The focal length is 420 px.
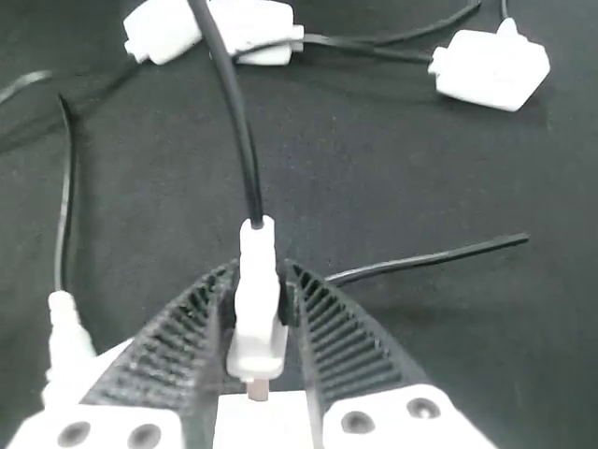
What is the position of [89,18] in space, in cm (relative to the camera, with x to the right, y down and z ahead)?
(-13.4, -13.1, 27.9)

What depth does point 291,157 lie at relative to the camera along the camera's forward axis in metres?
0.22

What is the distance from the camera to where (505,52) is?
21.0cm

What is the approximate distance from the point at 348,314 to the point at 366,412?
32mm

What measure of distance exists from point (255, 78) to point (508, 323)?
0.595 feet

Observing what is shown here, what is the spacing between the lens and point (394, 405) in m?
0.08

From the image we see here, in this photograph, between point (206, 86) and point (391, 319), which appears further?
point (206, 86)

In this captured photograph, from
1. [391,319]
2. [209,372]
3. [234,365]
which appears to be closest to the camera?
[209,372]

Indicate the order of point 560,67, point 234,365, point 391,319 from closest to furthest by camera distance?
point 234,365, point 391,319, point 560,67

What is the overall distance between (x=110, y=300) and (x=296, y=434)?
0.10 meters

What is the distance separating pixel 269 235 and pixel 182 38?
0.18 m

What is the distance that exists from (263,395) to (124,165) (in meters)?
0.15

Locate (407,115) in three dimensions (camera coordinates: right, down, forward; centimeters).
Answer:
(6.2, -5.5, 23.0)

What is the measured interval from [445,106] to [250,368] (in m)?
0.18

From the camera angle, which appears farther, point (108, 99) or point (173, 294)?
point (108, 99)

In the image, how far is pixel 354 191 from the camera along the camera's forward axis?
209 mm

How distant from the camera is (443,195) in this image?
0.21 metres

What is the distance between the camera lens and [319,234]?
199 millimetres

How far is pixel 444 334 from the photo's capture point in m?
0.18

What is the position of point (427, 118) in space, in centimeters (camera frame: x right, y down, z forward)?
(7.2, -5.4, 22.8)

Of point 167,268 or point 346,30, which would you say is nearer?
point 167,268

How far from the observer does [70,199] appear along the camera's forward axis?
21.3 cm

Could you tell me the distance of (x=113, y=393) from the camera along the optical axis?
3.20 inches
